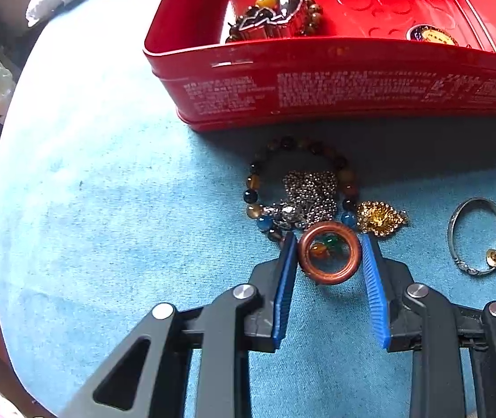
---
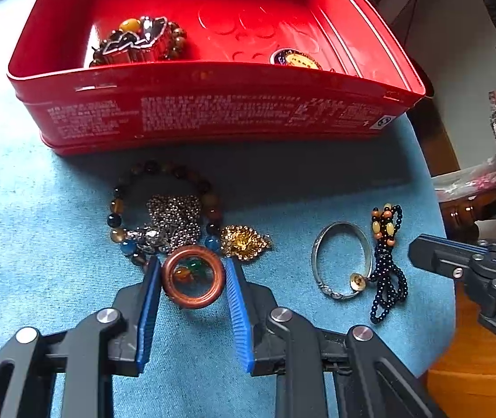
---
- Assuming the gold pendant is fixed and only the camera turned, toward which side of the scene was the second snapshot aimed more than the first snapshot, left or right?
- right
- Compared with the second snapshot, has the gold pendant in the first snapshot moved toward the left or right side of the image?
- right
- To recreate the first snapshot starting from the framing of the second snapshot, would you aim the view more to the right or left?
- left
